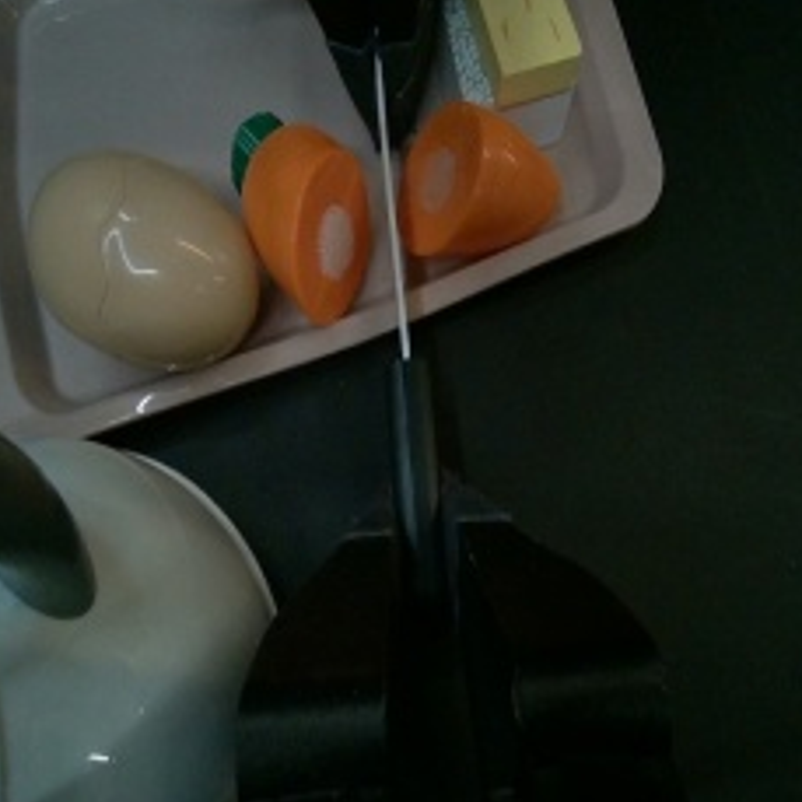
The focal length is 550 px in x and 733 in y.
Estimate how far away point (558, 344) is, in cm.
18.0
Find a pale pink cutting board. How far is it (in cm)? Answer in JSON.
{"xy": [68, 78], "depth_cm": 19.7}
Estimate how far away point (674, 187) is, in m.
0.19
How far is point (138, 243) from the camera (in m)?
0.14
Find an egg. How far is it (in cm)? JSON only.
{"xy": [148, 260], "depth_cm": 14.5}
